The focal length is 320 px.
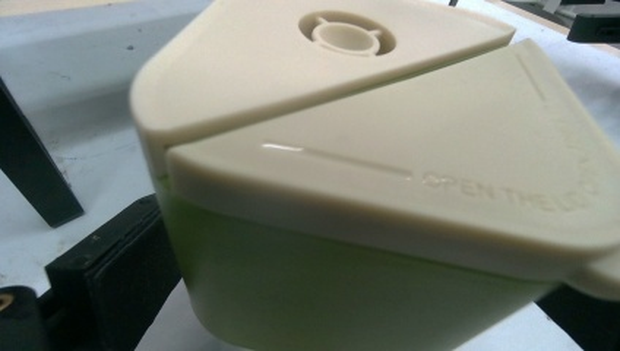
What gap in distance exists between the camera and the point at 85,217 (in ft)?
0.53

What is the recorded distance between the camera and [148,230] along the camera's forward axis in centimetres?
7.3

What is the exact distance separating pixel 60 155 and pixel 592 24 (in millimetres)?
422

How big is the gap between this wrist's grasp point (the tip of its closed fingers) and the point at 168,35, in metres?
0.26

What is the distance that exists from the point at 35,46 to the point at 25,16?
55 mm

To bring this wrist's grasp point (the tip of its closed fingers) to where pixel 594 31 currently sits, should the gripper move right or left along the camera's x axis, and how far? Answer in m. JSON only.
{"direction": "right", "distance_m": 0.242}

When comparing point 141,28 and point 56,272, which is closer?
point 56,272

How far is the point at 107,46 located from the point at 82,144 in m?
0.12

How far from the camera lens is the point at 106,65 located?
248 millimetres

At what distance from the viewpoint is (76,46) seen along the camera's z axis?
25.9 centimetres

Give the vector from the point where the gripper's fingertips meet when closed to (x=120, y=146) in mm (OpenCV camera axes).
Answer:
(-127, -25, 82)

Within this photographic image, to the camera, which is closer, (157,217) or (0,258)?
(157,217)

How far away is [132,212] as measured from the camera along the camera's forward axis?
0.08 metres

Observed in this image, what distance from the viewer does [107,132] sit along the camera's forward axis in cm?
20.1

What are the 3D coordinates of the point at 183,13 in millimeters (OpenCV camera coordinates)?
(-130, -165, 322)

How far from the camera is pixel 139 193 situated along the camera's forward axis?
6.86 inches

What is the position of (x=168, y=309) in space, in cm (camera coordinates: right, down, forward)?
(-6.2, 5.8, 13.8)

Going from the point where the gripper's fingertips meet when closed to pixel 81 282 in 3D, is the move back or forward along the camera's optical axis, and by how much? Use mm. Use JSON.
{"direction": "back", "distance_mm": 57}

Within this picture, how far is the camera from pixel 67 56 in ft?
0.81

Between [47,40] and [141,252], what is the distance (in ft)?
0.95

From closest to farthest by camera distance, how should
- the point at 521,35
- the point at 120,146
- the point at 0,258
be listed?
the point at 0,258 → the point at 120,146 → the point at 521,35

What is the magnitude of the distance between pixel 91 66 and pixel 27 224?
145mm

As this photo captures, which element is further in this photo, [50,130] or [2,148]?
[50,130]

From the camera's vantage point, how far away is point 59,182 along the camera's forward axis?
0.14 m

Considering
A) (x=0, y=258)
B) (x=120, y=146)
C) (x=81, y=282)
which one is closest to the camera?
(x=81, y=282)

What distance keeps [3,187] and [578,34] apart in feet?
1.45

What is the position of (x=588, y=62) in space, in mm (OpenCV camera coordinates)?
(342, -140, 387)
